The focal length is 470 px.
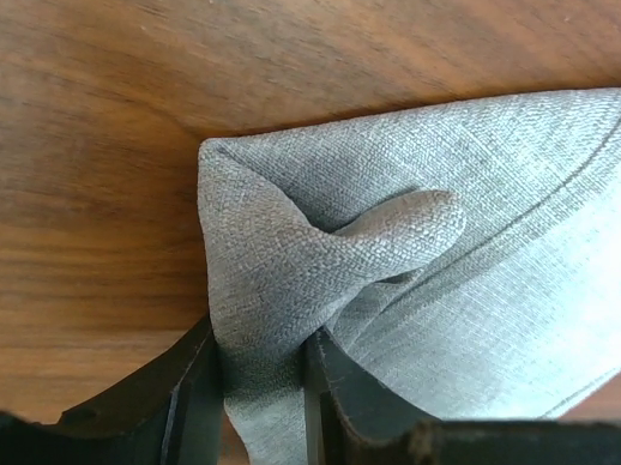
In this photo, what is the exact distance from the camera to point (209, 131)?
0.113 metres

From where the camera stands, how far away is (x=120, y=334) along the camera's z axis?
138 mm

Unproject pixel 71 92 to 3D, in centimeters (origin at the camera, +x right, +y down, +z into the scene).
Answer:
(-5.1, -3.0, 9.7)

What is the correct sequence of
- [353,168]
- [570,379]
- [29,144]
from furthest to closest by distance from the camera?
[570,379] → [353,168] → [29,144]

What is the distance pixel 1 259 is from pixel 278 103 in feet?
0.259

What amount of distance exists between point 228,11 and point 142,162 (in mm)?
40

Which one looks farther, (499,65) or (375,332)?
(375,332)

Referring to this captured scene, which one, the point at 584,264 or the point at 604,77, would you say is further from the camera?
the point at 584,264

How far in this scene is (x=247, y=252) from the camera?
11.5 cm

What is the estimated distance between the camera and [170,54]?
10.0cm

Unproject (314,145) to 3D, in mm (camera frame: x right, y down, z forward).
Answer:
(1, -22, 121)

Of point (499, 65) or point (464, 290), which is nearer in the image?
point (499, 65)

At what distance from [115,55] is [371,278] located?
0.081 meters

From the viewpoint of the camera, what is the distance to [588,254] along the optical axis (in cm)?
18.5

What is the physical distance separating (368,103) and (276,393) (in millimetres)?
90

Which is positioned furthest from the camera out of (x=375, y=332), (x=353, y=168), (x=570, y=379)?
(x=570, y=379)

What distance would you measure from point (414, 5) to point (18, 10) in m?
0.085

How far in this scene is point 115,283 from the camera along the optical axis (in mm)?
128

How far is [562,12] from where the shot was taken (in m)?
0.129

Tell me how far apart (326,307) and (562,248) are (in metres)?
0.105

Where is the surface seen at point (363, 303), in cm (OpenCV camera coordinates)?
(1.8, 2.4, 15.9)

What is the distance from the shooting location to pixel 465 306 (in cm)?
18.1

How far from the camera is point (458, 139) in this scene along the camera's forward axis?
13.4 cm
